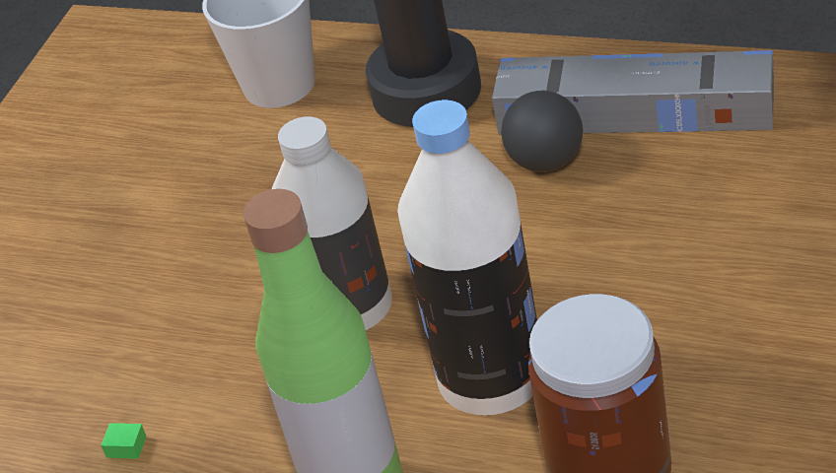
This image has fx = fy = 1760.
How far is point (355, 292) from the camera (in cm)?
112.1
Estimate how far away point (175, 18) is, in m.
1.445
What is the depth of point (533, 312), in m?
1.053
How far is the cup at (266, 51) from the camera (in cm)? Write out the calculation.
True size: about 6.6 cm
Opposite edges: (224, 55), (312, 48)
Size in the image = sqrt((312 - 224)^2 + (55 - 48)^2) = 88 px
Distance = focal length * true size / size in the image = 1760 * 6.6 / 88 = 132.0 cm
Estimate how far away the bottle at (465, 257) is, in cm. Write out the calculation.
True size: about 6.6 cm
Opposite edges: (411, 268), (524, 246)
Size in the image = sqrt((524 - 411)^2 + (268 - 246)^2) = 115 px
Distance = focal length * true size / size in the image = 1760 * 6.6 / 115 = 101.0 cm
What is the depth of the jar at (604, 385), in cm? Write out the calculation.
True size: about 7.0 cm
Opposite edges: (533, 393), (662, 380)
Size in the image = sqrt((662 - 533)^2 + (393 - 380)^2) = 130 px
Distance = focal length * true size / size in the image = 1760 * 7.0 / 130 = 94.8 cm
